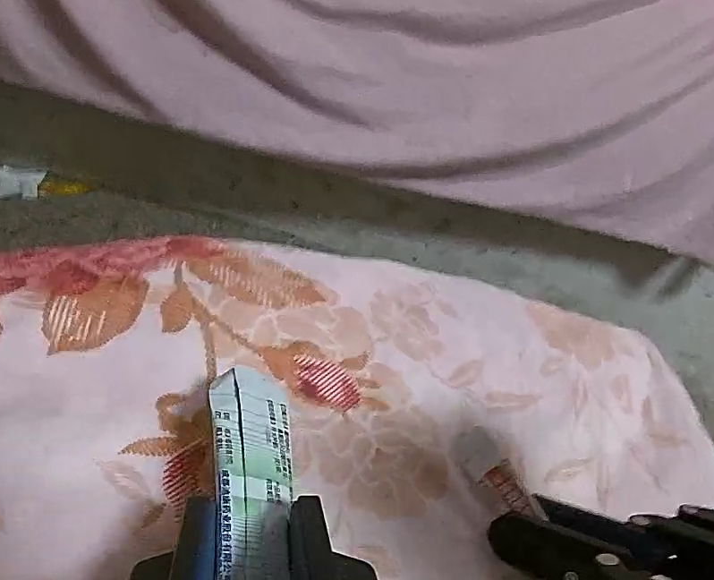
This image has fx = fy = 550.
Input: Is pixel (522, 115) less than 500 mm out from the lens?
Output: No.
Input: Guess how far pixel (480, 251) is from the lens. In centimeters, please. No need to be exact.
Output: Around 117 cm.
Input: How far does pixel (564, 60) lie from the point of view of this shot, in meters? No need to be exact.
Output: Roughly 0.87 m from the viewpoint.
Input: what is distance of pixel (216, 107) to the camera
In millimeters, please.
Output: Around 836 mm.
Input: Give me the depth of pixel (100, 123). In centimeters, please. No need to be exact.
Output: Looks like 94 cm.
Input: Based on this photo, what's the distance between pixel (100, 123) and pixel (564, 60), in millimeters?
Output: Estimated: 853 mm.
